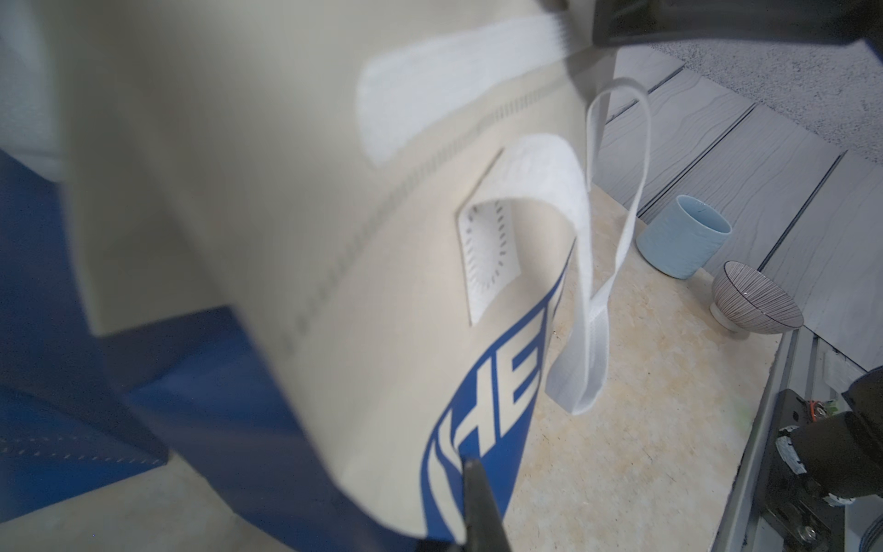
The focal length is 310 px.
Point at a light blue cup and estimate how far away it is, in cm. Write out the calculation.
Location: (688, 231)
Endpoints: (656, 268), (710, 206)
Apparent span = sqrt((710 - 656)**2 + (268 - 206)**2) = 82 px
Physical span ~ 12.4 cm
Distance = focal length * physical span / apparent span = 310 * 12.4 / 82 = 46.9 cm
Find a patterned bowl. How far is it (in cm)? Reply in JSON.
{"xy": [752, 305], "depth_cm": 40.2}
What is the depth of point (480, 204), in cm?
6.2
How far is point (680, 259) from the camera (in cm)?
47.1
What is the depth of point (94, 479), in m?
0.162
